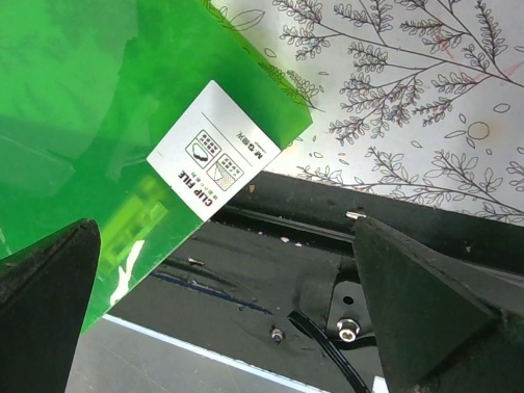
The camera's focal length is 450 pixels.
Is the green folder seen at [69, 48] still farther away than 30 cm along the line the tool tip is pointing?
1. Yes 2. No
2. No
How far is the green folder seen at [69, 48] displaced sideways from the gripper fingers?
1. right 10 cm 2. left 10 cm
2. left 10 cm
